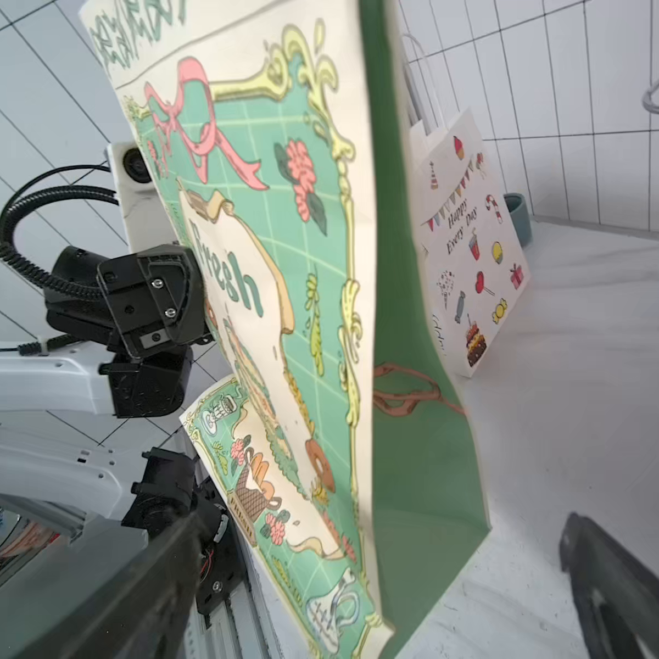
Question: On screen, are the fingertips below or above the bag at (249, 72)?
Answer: below

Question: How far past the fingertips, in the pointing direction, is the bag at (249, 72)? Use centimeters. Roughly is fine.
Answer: approximately 3 cm

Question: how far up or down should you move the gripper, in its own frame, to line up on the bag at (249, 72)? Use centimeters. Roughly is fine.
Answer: 10 cm up

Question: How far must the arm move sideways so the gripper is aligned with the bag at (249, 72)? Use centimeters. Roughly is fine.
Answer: 3 cm to the left

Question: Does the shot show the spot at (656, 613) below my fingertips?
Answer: yes

